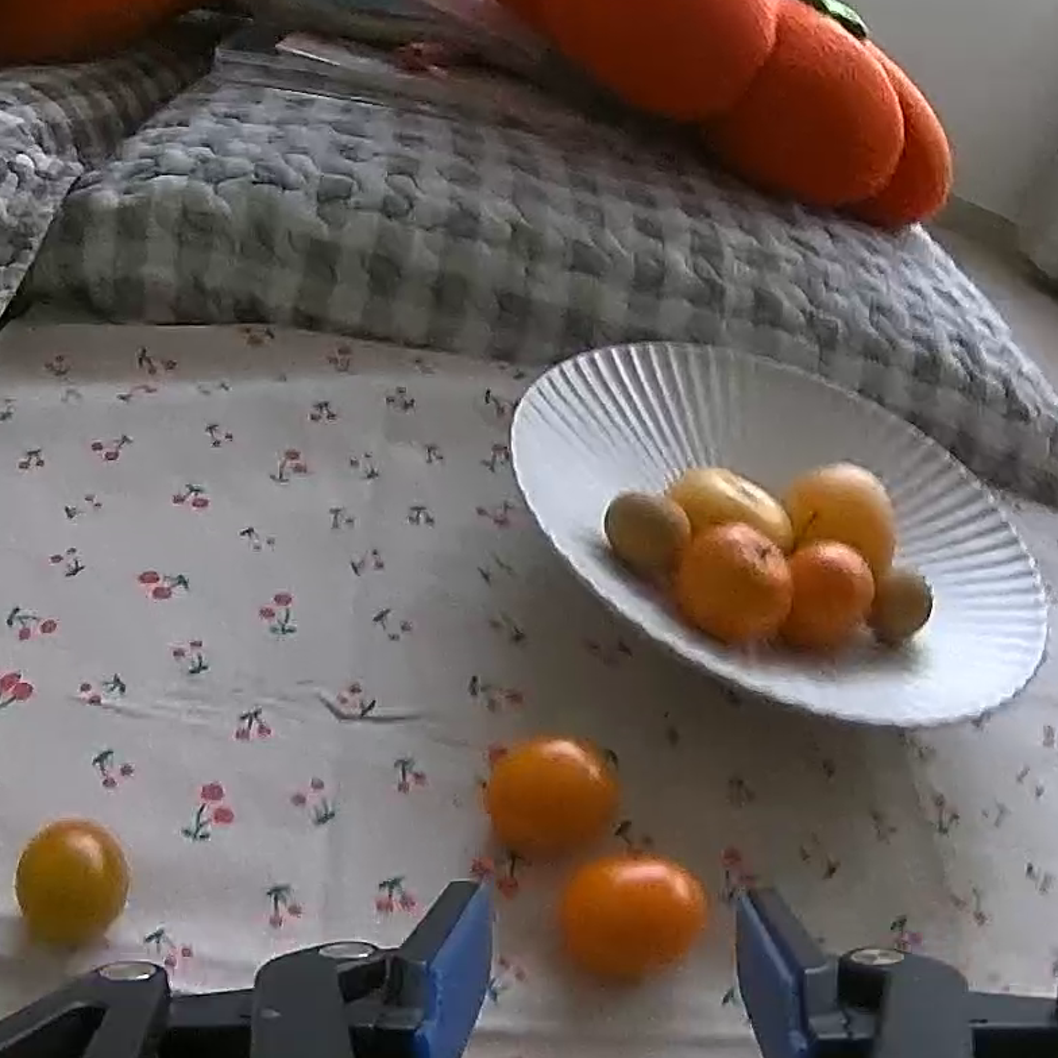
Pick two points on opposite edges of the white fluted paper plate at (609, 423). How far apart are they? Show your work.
True span ≈ 21.0 cm
Opposite edges: (517, 409), (1041, 657)
Span in the image = √((1041 - 517)² + (657 - 409)²) = 580 px
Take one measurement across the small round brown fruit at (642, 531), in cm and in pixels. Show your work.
True span ≈ 2.8 cm
Opposite edges: (605, 514), (682, 550)
Span in the image = √((682 - 605)² + (550 - 514)²) = 85 px
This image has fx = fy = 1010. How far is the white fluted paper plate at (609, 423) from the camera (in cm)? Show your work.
Depth = focal length · true span / span in the image = 1010 · 21.0 / 580 = 36.6 cm
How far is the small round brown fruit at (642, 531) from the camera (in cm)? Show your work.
Depth = focal length · true span / span in the image = 1010 · 2.8 / 85 = 33.3 cm
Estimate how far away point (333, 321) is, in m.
0.42
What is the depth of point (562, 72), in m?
0.56
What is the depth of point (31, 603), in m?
0.28
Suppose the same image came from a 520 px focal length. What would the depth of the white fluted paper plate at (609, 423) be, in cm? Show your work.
Depth = focal length · true span / span in the image = 520 · 21.0 / 580 = 18.8 cm
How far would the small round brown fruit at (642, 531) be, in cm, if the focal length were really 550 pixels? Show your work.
Depth = focal length · true span / span in the image = 550 · 2.8 / 85 = 18.1 cm
